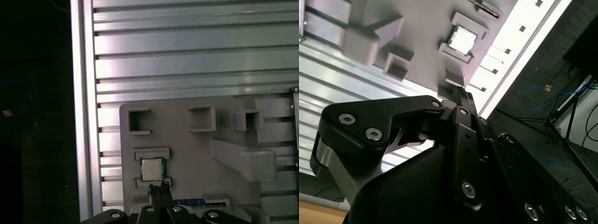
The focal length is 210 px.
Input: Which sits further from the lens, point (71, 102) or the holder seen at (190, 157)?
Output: point (71, 102)
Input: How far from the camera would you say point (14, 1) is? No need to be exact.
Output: 1.24 metres
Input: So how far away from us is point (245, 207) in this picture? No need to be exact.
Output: 0.33 metres
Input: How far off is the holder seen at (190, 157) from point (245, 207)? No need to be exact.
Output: 0.12 metres
